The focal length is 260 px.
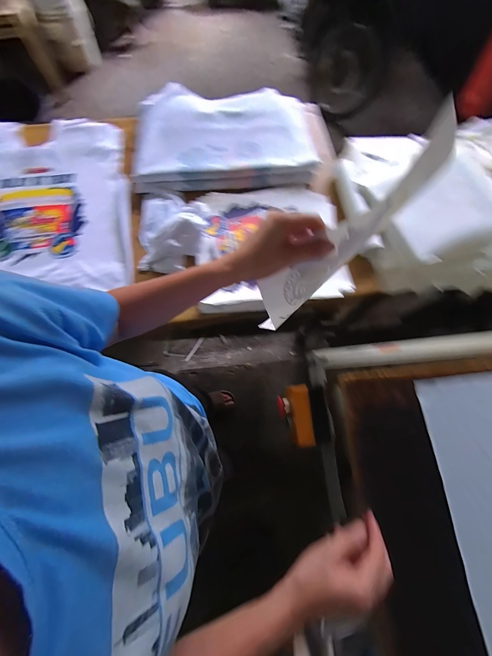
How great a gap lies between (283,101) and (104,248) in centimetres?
74.4

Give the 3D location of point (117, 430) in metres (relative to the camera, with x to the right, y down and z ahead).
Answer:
(-0.109, 0.088, 0.222)

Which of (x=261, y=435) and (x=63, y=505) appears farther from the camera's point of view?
(x=261, y=435)

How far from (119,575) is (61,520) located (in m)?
0.063

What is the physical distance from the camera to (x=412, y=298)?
1.293 m

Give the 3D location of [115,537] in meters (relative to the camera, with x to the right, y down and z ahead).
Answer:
(-0.091, 0.146, 0.181)

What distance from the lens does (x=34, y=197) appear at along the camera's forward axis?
0.770 meters

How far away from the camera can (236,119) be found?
840 mm

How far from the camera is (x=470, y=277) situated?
0.745 metres

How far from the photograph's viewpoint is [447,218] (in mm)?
923

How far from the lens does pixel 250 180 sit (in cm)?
79.0

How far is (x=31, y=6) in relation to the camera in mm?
1651

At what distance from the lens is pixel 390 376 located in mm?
489

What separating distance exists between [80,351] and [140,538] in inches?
6.07

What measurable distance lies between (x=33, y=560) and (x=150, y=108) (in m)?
1.093

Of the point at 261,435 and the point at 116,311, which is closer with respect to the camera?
the point at 116,311

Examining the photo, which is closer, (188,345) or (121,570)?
(121,570)

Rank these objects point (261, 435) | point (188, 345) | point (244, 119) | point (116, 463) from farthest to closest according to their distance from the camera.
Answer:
point (188, 345), point (261, 435), point (244, 119), point (116, 463)

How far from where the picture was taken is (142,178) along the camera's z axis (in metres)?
0.776

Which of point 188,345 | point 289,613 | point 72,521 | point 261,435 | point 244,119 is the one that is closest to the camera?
point 72,521

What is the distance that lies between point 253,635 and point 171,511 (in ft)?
0.605

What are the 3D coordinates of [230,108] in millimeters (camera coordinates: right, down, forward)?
(-51, -715, 849)

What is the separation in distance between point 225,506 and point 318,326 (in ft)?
2.876
